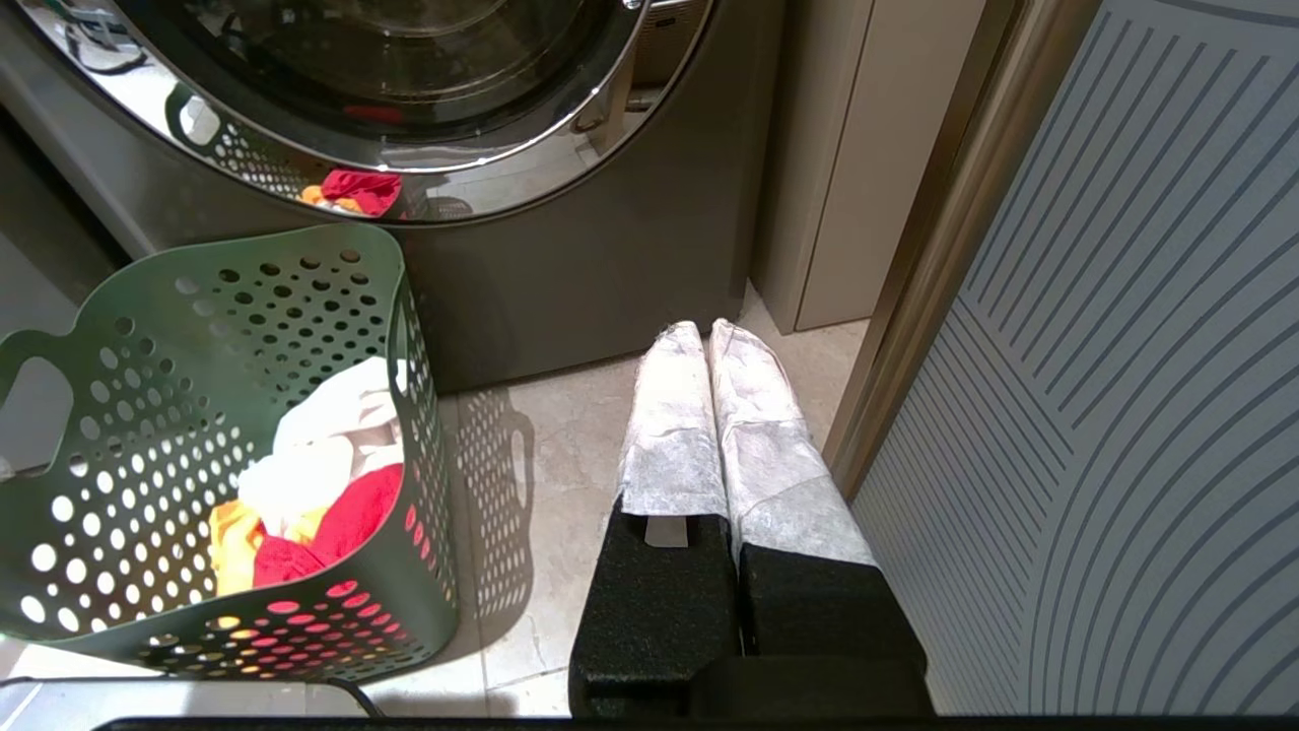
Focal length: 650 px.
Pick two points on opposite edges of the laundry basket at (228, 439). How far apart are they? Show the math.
Actual size ≈ 38.6 cm
Edges: (228, 242), (228, 677)
Size in pixels = 677 - 242 = 435 px
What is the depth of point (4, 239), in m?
0.583
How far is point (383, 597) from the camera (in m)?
0.491
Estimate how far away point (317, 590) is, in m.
0.431
